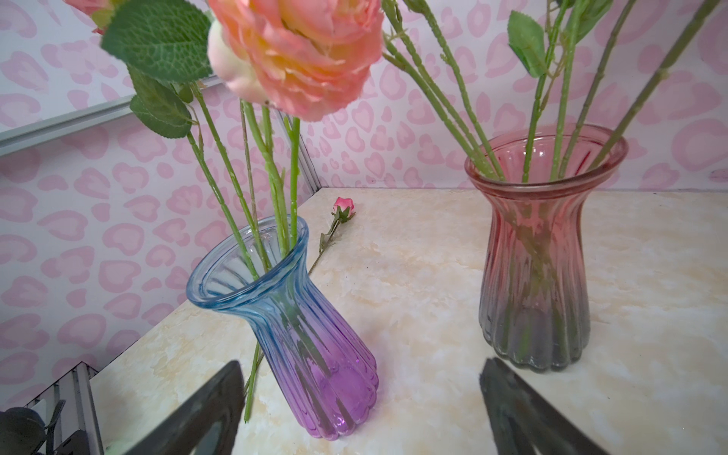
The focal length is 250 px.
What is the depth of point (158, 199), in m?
0.62
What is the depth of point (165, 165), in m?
0.63
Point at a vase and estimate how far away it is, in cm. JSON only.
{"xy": [322, 362], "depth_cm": 23.5}
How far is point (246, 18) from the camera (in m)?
0.08
